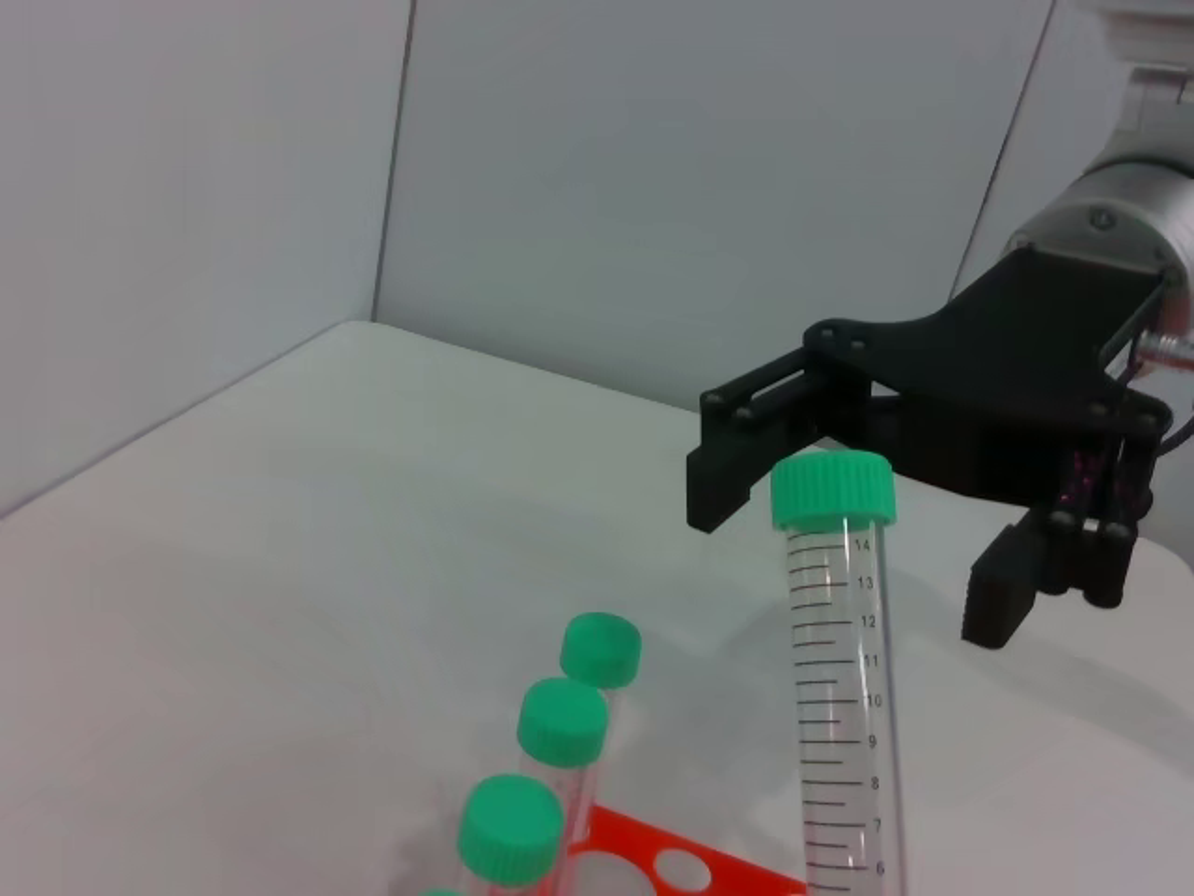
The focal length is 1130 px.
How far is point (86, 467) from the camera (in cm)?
54.2
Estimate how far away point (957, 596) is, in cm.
62.8
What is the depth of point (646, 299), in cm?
78.2
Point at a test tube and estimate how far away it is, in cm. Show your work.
Location: (512, 826)
Edge pixels: (459, 835), (560, 835)
Apparent size = 560 - 459 = 101 px
Real size ≈ 2.0 cm
Distance = focal length · real size / apparent size = 1130 · 2.0 / 101 = 22.4 cm
